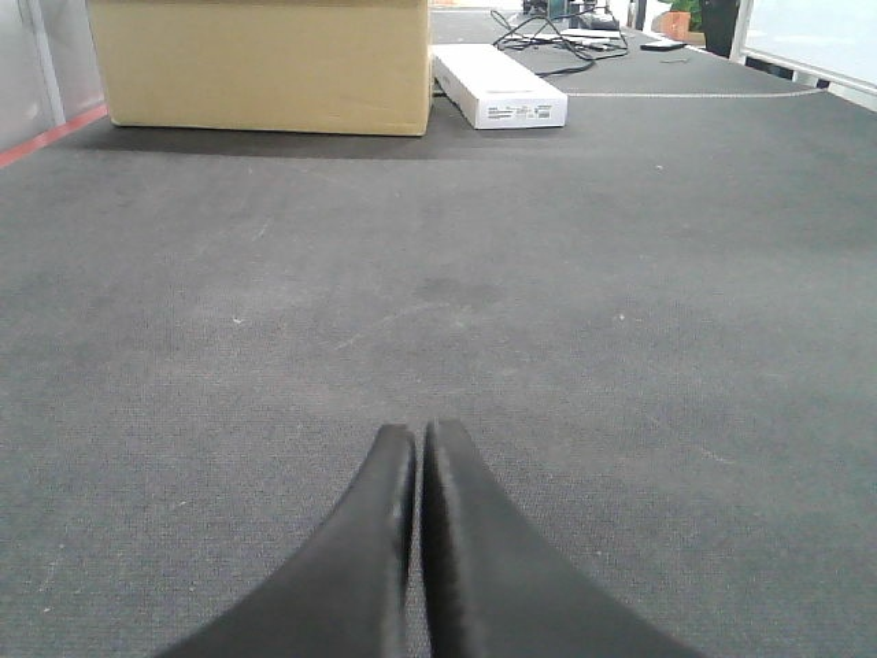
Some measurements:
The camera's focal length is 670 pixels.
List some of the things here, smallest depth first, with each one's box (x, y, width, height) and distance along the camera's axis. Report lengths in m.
1. brown cardboard box: [89, 0, 343, 136], 0.936 m
2. white rectangular box: [433, 44, 134, 85], 1.054 m

